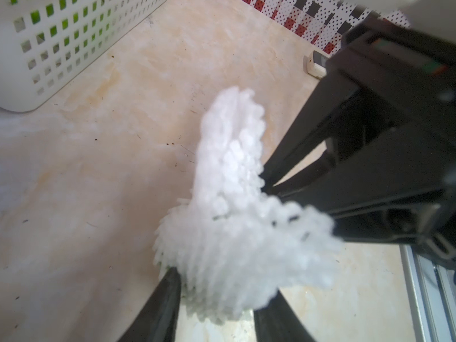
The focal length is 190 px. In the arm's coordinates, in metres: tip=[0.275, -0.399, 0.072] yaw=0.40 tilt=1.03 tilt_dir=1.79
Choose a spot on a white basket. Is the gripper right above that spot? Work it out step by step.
White basket: at (15, 48)
Where the gripper would land: (192, 282)
Error right in the image ≈ -0.125 m
Error up in the image ≈ 0.110 m
Image right, in the arm's axes = (cos(yaw), sin(yaw)) = (cos(0.40), sin(0.40)) = (0.921, 0.389)
Image up, in the arm's axes = (-sin(yaw), cos(yaw)) = (-0.389, 0.921)
Move = error right · image right + error up · image up = -0.125 · (0.921, 0.389) + 0.110 · (-0.389, 0.921) = (-0.158, 0.053) m
New position = tip + move = (0.275, -0.399) + (-0.158, 0.053) = (0.117, -0.346) m
Distance to move = √((-0.158)² + 0.053²) = 0.167 m
Lined up (within 0.02 m)? 0.167 ≥ 0.02, so no
